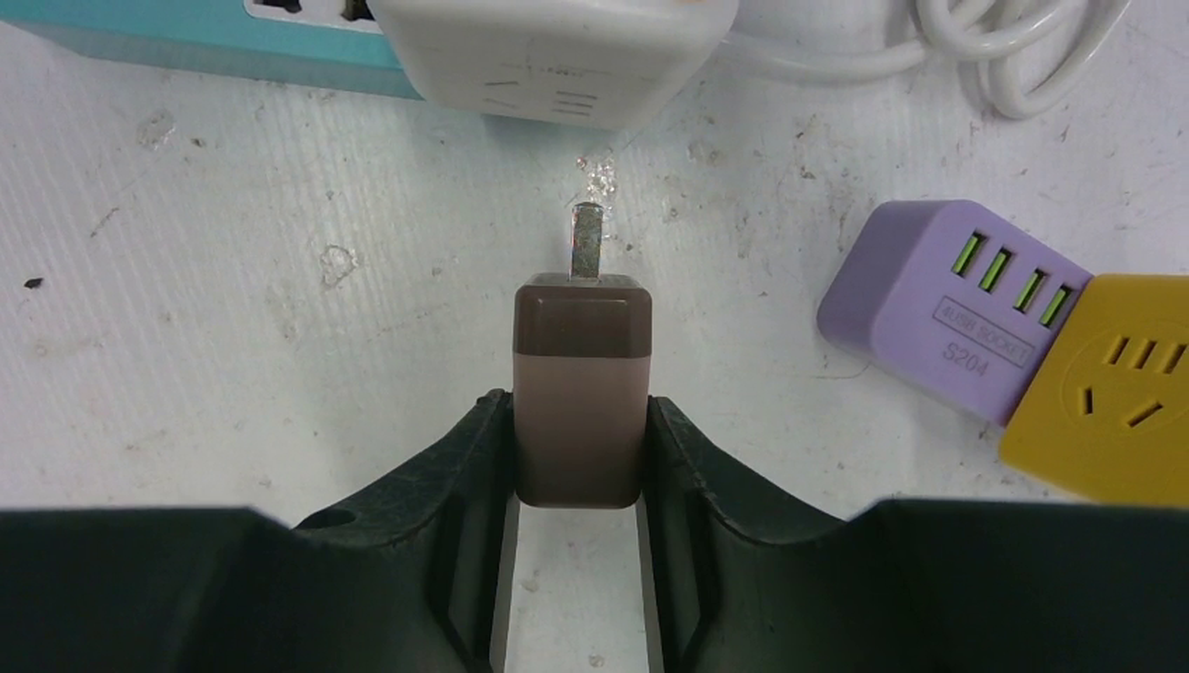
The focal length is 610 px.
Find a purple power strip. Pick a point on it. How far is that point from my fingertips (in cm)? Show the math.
Where the fingertips would meet: at (577, 410), depth ≈ 14.9 cm
Purple power strip: at (951, 295), depth ≈ 16.2 cm
Forward = object depth - fingertip depth = 16.2 - 14.9 = 1.3 cm
Right of the fingertips ≈ 10.0 cm
Down from the fingertips ≈ -2.9 cm
Distance = sqrt(forward^2 + right^2 + down^2) = sqrt(1.3^2 + 10.0^2 + (-2.9)^2) = 10.5 cm
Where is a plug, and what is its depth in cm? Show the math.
Position in the image: (583, 311)
Edges: (513, 355), (649, 355)
Span in the image = 649 - 513 = 136 px
Actual span ≈ 2.6 cm
Depth = focal length * actual span / span in the image = 610 * 2.6 / 136 = 11.7 cm
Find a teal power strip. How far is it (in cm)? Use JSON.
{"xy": [199, 35], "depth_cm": 13.6}
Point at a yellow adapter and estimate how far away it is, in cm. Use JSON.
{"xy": [1095, 435], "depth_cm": 14.4}
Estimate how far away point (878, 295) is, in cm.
16.6
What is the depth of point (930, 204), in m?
0.17
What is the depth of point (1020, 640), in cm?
2.9
